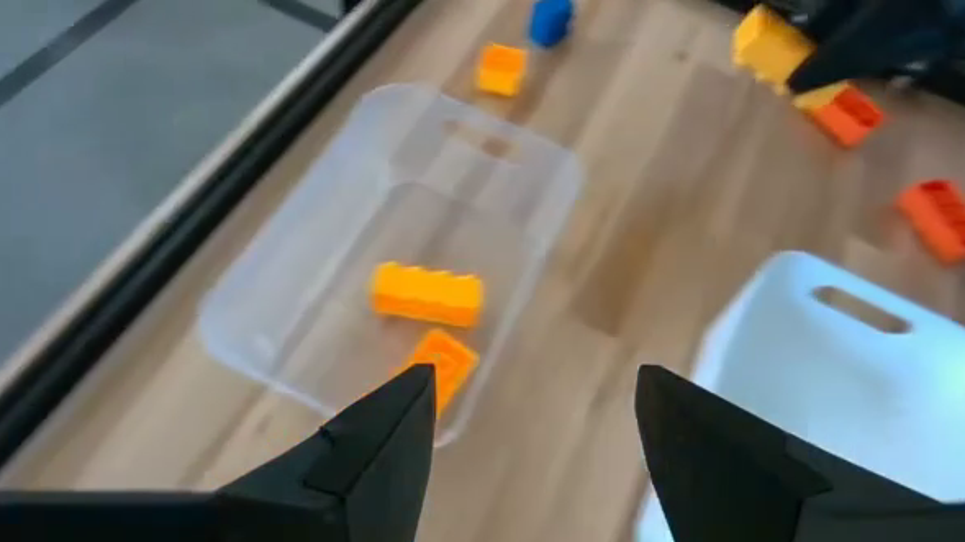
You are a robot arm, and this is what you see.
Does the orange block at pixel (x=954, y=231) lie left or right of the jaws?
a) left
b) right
b
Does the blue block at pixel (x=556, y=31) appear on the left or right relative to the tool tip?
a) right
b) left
a
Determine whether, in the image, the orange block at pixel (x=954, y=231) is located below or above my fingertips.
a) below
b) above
b
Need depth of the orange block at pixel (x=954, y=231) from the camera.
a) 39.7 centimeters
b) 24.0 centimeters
a
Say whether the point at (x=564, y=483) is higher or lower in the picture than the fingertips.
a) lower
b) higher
a
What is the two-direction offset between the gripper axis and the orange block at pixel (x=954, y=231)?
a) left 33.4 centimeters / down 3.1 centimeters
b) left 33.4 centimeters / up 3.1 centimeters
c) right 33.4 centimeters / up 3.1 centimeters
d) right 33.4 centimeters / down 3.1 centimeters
d
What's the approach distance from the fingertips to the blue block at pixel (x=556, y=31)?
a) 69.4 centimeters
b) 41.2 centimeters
b
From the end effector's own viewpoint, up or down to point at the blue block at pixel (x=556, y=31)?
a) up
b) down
a
